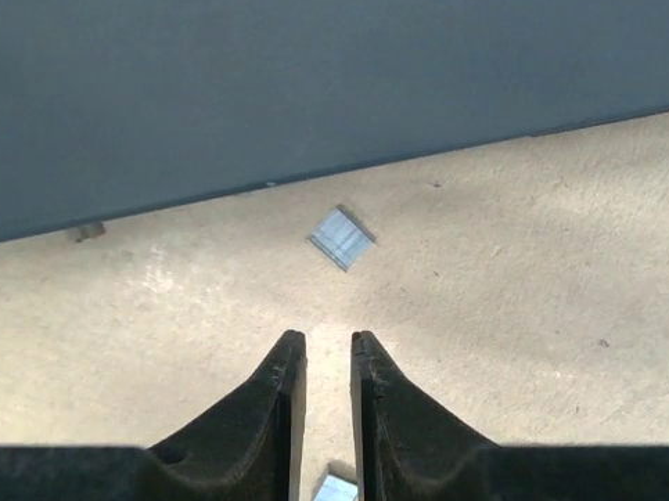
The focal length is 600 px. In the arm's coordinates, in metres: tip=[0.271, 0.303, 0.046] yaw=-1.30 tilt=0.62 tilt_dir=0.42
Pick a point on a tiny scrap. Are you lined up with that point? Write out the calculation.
Tiny scrap: pixel (341, 237)
Spot straight below the gripper: (341, 298)
Error right in the image ≈ 0.000 m
Error up in the image ≈ 0.020 m
Image right, in the arm's axes = (cos(yaw), sin(yaw)) = (cos(-1.30), sin(-1.30)) = (0.267, -0.964)
Image up, in the arm's axes = (-sin(yaw), cos(yaw)) = (0.964, 0.267)
Move = error right × image right + error up × image up = 0.000 × (0.267, -0.964) + 0.020 × (0.964, 0.267) = (0.019, 0.005) m
Target = tip + move = (0.271, 0.303) + (0.019, 0.005) = (0.290, 0.308) m
Length of the move = √(0.019² + 0.005²) = 0.01965 m
Lined up (within 0.02 m)? 0.01965 < 0.02, so yes
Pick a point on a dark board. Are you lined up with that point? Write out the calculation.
Dark board: pixel (2, 90)
Spot straight below the gripper: (341, 298)
Error right in the image ≈ -0.069 m
Error up in the image ≈ 0.060 m
Image right, in the arm's axes = (cos(yaw), sin(yaw)) = (cos(-1.30), sin(-1.30)) = (0.267, -0.964)
Image up, in the arm's axes = (-sin(yaw), cos(yaw)) = (0.964, 0.267)
Move = error right × image right + error up × image up = -0.069 × (0.267, -0.964) + 0.060 × (0.964, 0.267) = (0.039, 0.083) m
Target = tip + move = (0.271, 0.303) + (0.039, 0.083) = (0.310, 0.386) m
Length of the move = √(0.039² + 0.083²) = 0.092 m
Lined up (within 0.02 m)? 0.092 ≥ 0.02, so no
